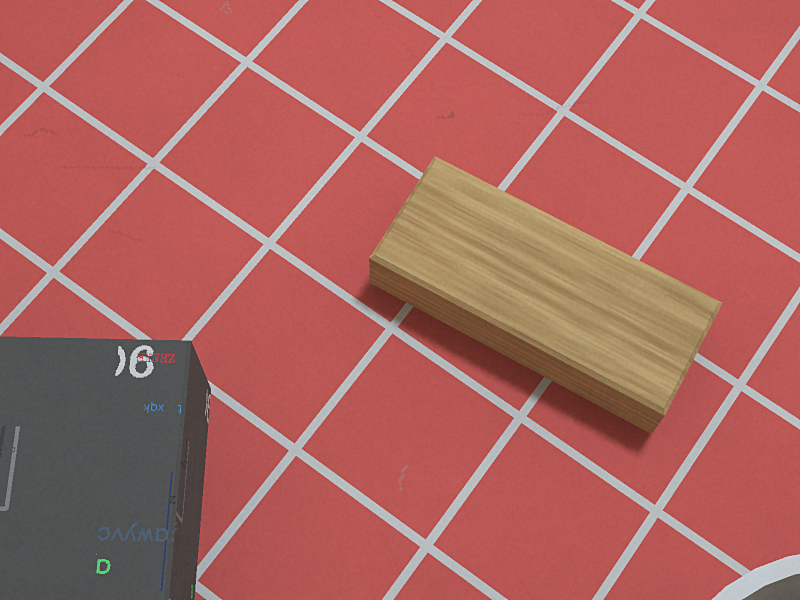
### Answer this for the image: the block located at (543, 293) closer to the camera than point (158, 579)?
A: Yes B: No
B: No

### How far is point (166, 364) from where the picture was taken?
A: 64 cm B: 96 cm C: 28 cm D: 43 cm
C: 28 cm

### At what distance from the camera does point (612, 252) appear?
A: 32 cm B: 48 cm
A: 32 cm

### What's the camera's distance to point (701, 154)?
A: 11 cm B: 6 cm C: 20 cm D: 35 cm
D: 35 cm

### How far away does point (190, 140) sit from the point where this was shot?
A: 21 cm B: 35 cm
B: 35 cm

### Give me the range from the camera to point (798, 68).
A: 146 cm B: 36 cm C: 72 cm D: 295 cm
B: 36 cm

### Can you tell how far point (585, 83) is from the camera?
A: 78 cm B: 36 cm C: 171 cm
B: 36 cm

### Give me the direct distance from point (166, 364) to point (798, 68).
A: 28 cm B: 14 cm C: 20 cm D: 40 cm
C: 20 cm

